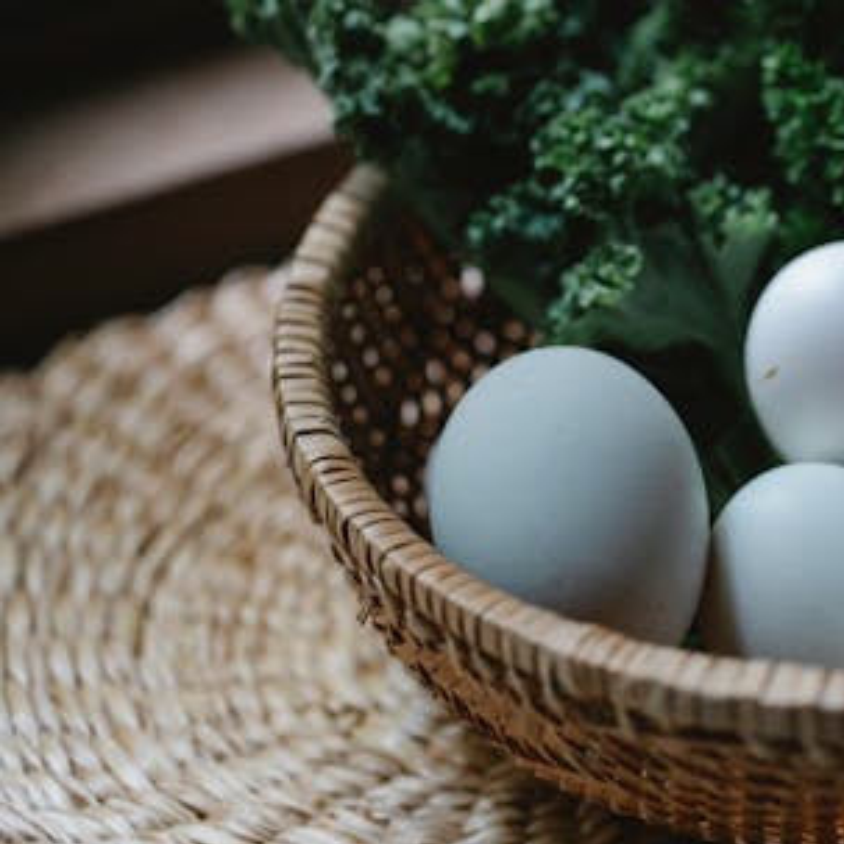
breadth of the white egg near (575, 491) (millimeters):
42
the white egg near (575, 491) depth (from camera) (millimeters):
374
